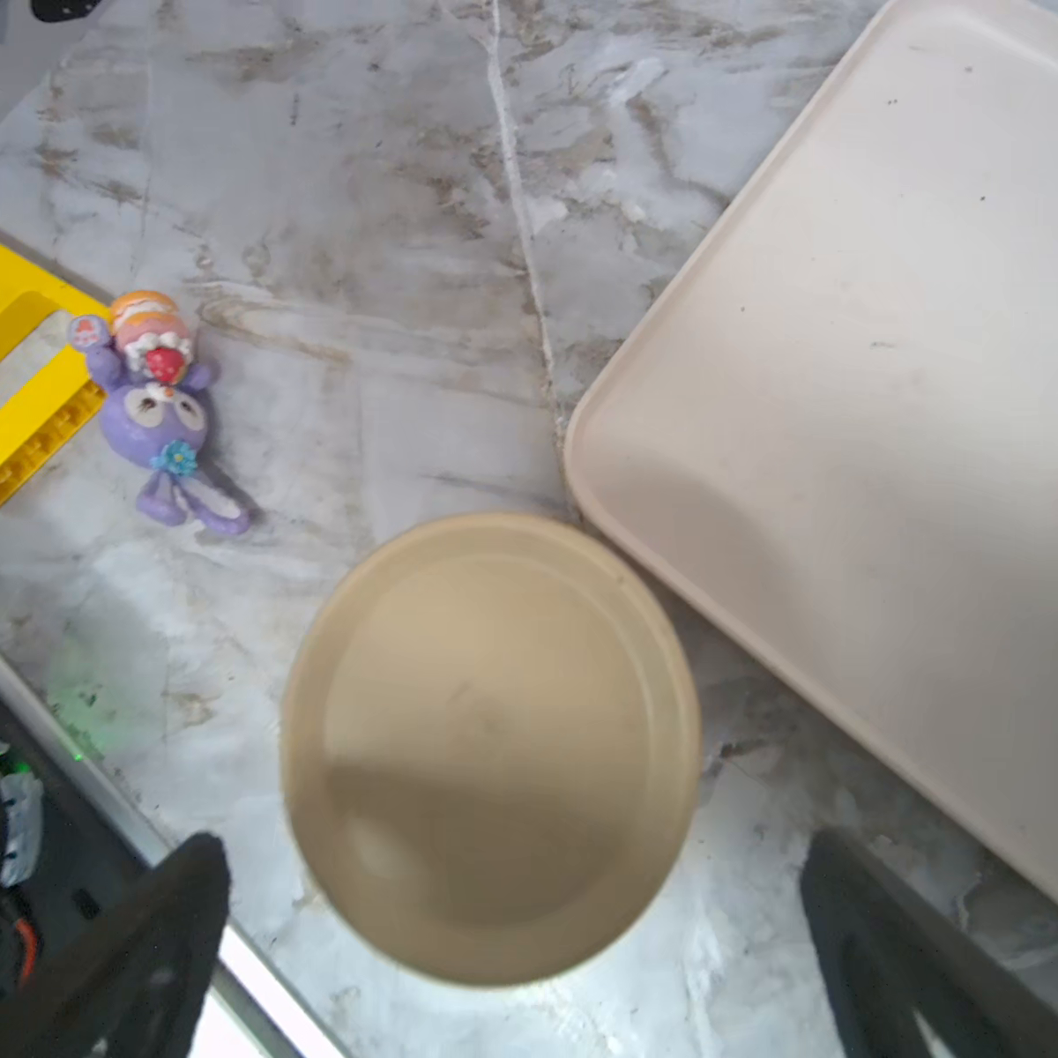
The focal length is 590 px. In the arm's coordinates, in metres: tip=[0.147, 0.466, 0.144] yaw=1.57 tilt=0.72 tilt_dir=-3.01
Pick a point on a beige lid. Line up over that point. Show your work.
Beige lid: pixel (492, 714)
Going straight down, the gripper lands at: (529, 845)
Error right in the picture ≈ -0.007 m
Error up in the picture ≈ 0.021 m
Picture right, in the arm's axes = (cos(yaw), sin(yaw)) = (cos(1.57), sin(1.57)) = (0.001, 1.000)
Picture up, in the arm's axes = (-sin(yaw), cos(yaw)) = (-1.000, 0.001)
Move = error right × picture right + error up × picture up = -0.007 × (0.001, 1.000) + 0.021 × (-1.000, 0.001) = (-0.021, -0.007) m
Target = tip + move = (0.147, 0.466) + (-0.021, -0.007) = (0.126, 0.459) m
Distance to move = √((-0.021)² + (-0.007)²) = 0.022 m
Lined up to begin with (within 0.02 m)? 0.022 ≥ 0.02, so no
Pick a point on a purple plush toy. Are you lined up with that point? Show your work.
Purple plush toy: pixel (152, 413)
Going straight down, the gripper lands at: (529, 845)
Error right in the picture ≈ -0.150 m
Error up in the picture ≈ 0.118 m
Picture right, in the arm's axes = (cos(yaw), sin(yaw)) = (cos(1.57), sin(1.57)) = (0.001, 1.000)
Picture up, in the arm's axes = (-sin(yaw), cos(yaw)) = (-1.000, 0.001)
Move = error right × picture right + error up × picture up = -0.150 × (0.001, 1.000) + 0.118 × (-1.000, 0.001) = (-0.118, -0.150) m
Target = tip + move = (0.147, 0.466) + (-0.118, -0.150) = (0.029, 0.316) m
Distance to move = √((-0.118)² + (-0.150)²) = 0.191 m
Lined up (within 0.02 m)? 0.191 ≥ 0.02, so no
